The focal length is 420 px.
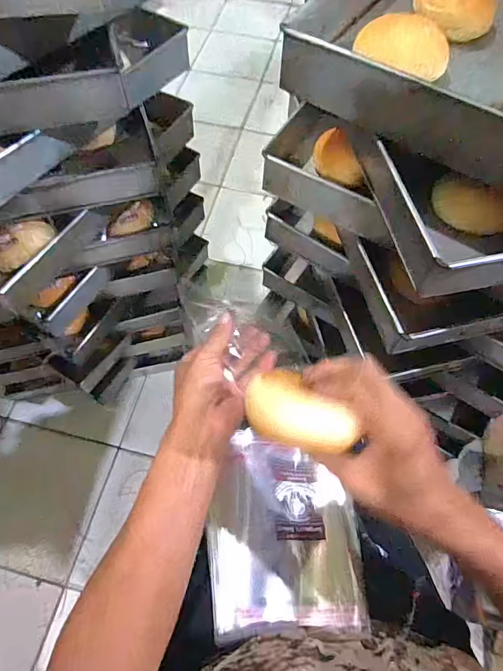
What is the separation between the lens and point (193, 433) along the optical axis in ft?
1.300

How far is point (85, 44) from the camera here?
48.7cm

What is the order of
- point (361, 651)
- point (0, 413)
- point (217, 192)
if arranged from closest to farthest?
point (361, 651)
point (0, 413)
point (217, 192)

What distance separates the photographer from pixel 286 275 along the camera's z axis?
0.772 m

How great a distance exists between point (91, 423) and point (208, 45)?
155.8cm

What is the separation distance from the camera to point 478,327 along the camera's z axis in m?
0.526

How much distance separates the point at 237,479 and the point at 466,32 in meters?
0.574

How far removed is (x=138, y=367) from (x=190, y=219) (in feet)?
1.343

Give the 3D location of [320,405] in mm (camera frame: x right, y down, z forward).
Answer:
(51, 52, 313)

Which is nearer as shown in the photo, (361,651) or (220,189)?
(361,651)

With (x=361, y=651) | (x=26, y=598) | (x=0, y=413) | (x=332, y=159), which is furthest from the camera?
(x=0, y=413)

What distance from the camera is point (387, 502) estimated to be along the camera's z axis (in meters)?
0.308

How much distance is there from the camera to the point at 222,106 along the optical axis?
1.692 m

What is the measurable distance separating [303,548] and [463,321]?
33.4 cm

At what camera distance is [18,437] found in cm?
106.2

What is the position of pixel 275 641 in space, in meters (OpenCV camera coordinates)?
(0.022, 0.287, 0.396)

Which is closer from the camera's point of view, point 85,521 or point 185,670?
point 185,670

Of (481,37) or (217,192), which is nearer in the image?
(481,37)

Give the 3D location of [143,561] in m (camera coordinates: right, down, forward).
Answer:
(-0.092, 0.193, 0.360)

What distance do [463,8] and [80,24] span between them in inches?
16.72

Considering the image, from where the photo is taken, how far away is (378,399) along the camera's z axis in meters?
0.322

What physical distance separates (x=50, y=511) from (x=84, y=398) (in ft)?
0.880

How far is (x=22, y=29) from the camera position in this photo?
43.3cm
